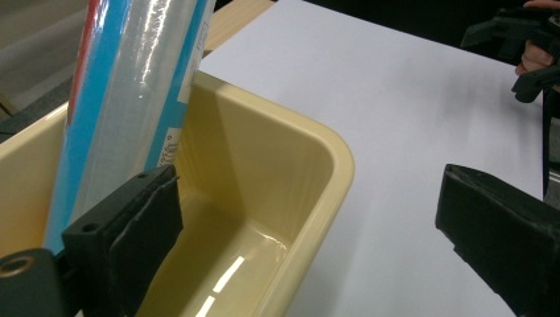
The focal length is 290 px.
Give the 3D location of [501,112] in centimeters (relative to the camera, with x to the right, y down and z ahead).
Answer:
(33.1, -6.9, 42.6)

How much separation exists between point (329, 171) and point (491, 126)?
37.3cm

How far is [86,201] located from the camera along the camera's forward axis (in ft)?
0.49

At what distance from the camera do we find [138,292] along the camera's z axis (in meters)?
0.07

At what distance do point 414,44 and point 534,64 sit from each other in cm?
19.7

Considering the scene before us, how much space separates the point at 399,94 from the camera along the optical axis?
1.428 feet

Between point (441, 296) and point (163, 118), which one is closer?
point (163, 118)

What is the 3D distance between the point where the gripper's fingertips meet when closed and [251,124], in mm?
81

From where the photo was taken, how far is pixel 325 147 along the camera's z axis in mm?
162

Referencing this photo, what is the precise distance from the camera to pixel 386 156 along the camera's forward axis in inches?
14.30

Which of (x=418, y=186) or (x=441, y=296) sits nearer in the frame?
(x=441, y=296)

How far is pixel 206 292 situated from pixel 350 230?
0.15 m

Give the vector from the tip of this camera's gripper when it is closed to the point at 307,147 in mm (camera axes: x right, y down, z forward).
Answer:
(6, -14, 58)

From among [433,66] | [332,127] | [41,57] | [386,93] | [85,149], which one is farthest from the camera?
[41,57]

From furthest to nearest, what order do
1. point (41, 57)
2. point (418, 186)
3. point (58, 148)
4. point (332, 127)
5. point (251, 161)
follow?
point (41, 57)
point (332, 127)
point (418, 186)
point (251, 161)
point (58, 148)

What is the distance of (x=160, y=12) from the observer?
138 millimetres

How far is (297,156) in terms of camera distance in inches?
7.16

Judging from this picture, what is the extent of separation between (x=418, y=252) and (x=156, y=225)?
0.942 ft

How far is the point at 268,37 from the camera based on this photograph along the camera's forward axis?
49.3 centimetres

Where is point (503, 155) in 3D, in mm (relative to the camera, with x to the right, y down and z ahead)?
(297, -5, 377)

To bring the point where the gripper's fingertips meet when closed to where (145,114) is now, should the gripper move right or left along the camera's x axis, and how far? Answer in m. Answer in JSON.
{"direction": "left", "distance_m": 0.078}

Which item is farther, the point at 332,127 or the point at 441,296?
the point at 332,127

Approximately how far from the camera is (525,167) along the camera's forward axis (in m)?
0.37

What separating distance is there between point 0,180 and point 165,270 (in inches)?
5.77

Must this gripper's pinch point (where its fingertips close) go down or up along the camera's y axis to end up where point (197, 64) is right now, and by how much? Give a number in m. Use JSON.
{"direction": "up", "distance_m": 0.062}

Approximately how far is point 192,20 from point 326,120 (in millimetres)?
267

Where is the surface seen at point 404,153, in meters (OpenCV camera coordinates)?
(0.160, -0.006, 0.368)
